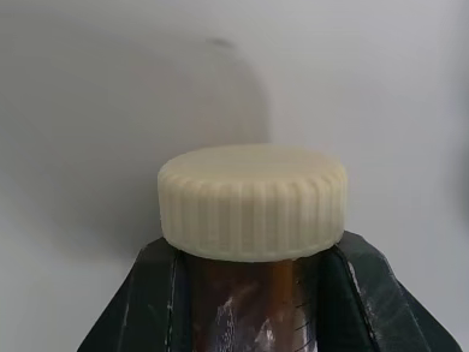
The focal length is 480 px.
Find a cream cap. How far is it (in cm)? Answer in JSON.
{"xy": [251, 201], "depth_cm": 7.1}
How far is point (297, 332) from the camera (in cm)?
8.3
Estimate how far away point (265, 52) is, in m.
0.094
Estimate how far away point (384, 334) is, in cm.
6.4
